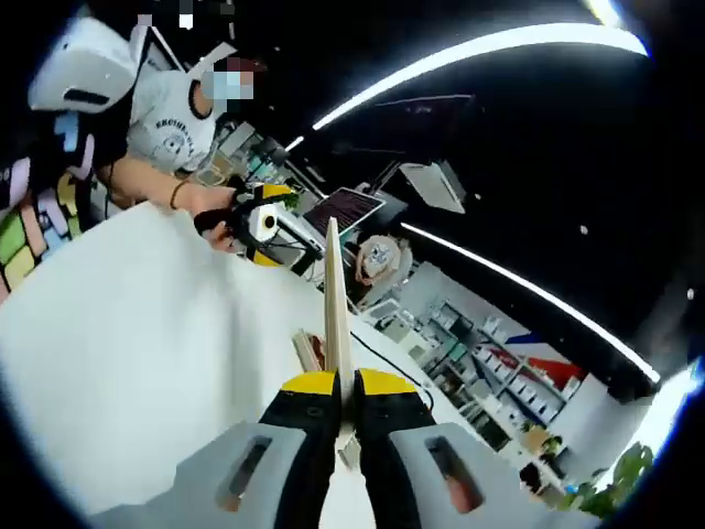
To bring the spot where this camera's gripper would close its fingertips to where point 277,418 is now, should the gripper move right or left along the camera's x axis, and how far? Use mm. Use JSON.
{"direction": "left", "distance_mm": 36}

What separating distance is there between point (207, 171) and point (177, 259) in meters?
3.062

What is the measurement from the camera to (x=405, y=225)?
5267 mm

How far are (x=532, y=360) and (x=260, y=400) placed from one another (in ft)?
17.037

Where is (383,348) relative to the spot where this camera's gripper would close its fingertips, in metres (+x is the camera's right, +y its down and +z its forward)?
(0.115, 0.251, 0.668)

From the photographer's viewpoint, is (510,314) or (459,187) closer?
(459,187)

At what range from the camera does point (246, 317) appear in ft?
0.961

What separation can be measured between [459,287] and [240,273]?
5.740 metres

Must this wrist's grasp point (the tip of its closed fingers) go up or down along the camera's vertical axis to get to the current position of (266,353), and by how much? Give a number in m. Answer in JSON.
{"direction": "down", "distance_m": 0.055}

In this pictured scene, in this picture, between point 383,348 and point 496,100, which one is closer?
point 383,348

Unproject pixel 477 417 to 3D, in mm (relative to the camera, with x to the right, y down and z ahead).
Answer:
(2028, 2416, 2658)

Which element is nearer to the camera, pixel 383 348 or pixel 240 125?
pixel 383 348

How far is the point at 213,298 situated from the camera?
10.34 inches

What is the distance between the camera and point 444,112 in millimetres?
634

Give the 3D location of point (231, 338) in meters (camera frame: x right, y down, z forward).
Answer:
(-0.132, 0.085, 0.230)

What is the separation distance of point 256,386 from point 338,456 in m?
0.113

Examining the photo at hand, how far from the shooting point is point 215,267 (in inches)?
13.11

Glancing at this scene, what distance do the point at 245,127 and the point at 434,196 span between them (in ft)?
14.543

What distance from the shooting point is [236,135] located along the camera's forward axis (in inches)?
170.62

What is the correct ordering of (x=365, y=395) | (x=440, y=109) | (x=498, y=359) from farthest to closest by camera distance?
(x=498, y=359)
(x=440, y=109)
(x=365, y=395)

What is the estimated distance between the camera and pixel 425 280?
231.73 inches

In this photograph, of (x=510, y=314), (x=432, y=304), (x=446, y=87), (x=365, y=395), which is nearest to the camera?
(x=365, y=395)

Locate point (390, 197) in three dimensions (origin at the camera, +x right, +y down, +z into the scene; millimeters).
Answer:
(380, -602, 2041)

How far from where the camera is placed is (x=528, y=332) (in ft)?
12.195

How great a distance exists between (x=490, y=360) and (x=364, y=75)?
17.686 ft

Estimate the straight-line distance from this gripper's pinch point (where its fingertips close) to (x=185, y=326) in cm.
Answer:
17.8

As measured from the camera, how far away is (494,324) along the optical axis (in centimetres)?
426.8
